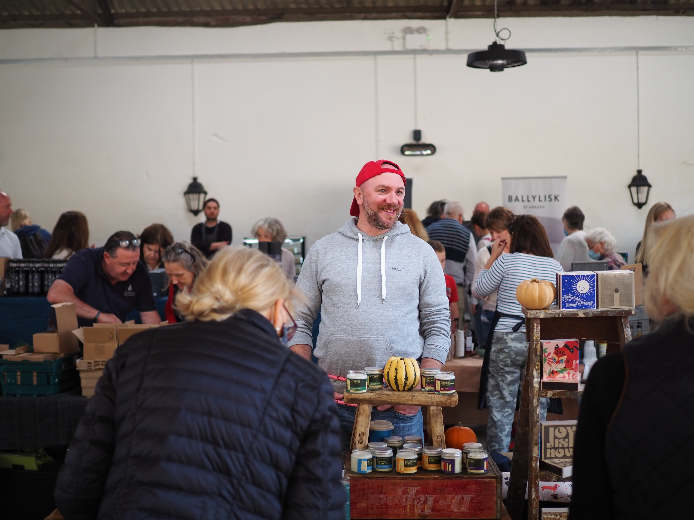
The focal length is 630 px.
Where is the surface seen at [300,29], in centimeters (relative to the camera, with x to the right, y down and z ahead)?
(-59, -297, 816)

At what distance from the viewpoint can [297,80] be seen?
820cm

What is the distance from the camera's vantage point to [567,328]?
2.62m

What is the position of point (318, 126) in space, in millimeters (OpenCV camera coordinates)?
(-373, -1726, 8203)

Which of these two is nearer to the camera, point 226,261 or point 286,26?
point 226,261

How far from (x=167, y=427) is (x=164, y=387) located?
0.08 meters

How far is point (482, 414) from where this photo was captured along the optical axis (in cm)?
462

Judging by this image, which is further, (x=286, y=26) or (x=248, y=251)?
(x=286, y=26)

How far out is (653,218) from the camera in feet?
15.5

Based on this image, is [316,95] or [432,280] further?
[316,95]

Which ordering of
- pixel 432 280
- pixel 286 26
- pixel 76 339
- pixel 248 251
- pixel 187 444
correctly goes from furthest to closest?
pixel 286 26 > pixel 76 339 > pixel 432 280 > pixel 248 251 > pixel 187 444

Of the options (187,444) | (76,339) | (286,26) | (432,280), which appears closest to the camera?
(187,444)

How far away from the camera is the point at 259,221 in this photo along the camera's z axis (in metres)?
6.75

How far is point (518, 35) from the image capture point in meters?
8.09

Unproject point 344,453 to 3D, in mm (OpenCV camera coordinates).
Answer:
(-8, 717, 2344)

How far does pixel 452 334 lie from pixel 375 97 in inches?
177

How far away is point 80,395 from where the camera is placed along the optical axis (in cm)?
325

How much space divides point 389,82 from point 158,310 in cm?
476

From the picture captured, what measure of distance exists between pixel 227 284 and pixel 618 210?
7774 mm

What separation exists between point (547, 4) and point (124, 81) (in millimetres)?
5504

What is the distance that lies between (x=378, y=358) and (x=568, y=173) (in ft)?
21.5

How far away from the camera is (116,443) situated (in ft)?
4.49

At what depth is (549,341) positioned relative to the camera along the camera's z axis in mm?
2479
